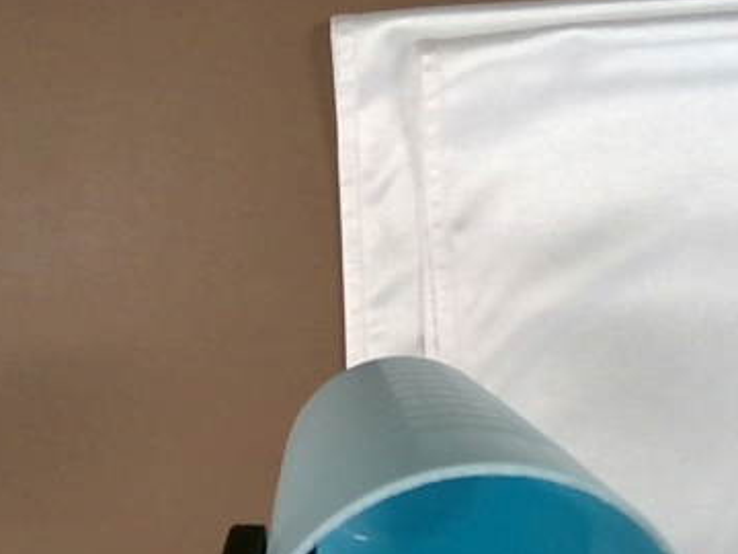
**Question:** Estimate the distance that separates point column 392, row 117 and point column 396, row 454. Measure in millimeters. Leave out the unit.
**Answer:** 309

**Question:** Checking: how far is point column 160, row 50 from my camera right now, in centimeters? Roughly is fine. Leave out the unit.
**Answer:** 42

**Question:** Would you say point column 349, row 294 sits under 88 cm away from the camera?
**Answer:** yes

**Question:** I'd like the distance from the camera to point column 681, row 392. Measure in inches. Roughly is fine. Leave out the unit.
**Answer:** 17

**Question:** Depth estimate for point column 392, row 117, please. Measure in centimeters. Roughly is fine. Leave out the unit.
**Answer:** 42

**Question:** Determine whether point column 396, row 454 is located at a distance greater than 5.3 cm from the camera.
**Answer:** yes

